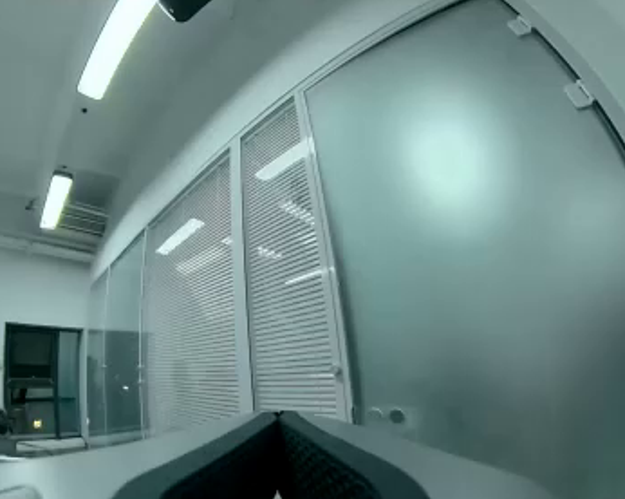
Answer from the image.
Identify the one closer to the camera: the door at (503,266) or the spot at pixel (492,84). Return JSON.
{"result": "door at (503,266)"}
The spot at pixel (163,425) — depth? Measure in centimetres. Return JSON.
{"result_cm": 129}
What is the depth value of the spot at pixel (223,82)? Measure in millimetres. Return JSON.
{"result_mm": 1717}
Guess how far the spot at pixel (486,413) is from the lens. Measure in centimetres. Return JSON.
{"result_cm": 49}
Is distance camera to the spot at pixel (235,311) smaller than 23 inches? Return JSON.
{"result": false}
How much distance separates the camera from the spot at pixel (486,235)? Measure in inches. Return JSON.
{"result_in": 24}
